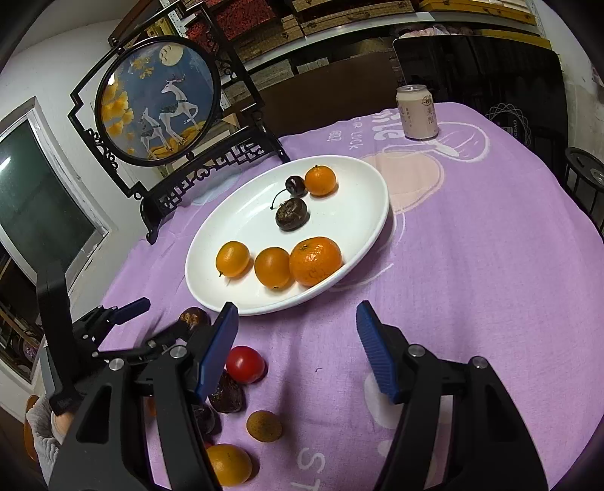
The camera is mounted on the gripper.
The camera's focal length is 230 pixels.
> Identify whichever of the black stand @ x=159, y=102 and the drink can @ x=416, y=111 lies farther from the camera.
black stand
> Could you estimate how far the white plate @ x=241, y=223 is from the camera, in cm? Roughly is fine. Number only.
34
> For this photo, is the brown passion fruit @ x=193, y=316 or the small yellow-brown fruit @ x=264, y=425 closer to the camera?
small yellow-brown fruit
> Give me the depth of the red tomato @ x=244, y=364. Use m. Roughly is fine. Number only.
0.16
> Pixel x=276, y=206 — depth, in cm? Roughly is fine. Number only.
33
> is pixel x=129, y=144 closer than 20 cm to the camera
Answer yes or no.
No
